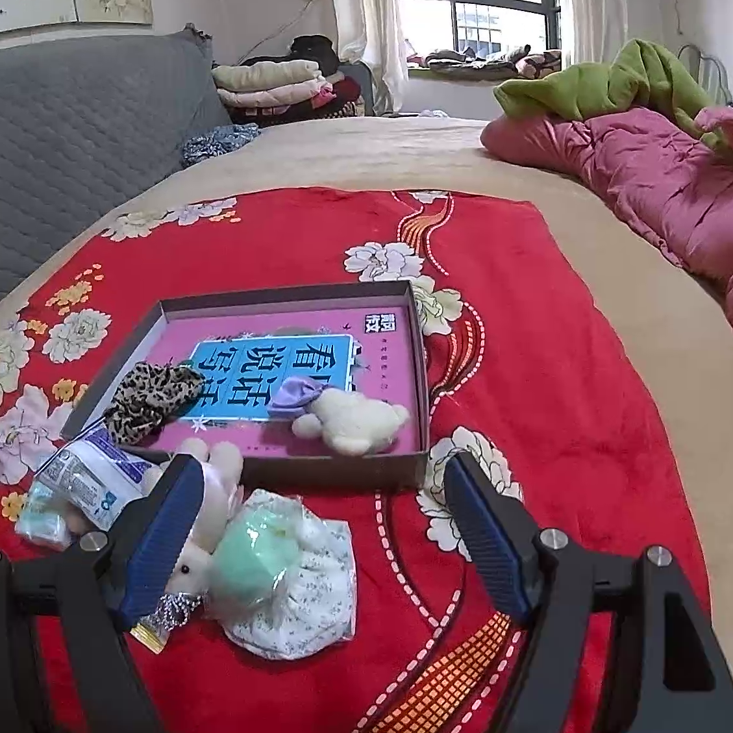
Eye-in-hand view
Looking at the cream plush rabbit at (208, 523) and the green blanket at (610, 82), what sits nearer the lens is the cream plush rabbit.
Measured from the camera, the farther of the leopard-print cloth at (152, 397) and the small cream plush bear at (354, 416) is the leopard-print cloth.
In reality, the small cream plush bear at (354, 416) is 65 mm wide.
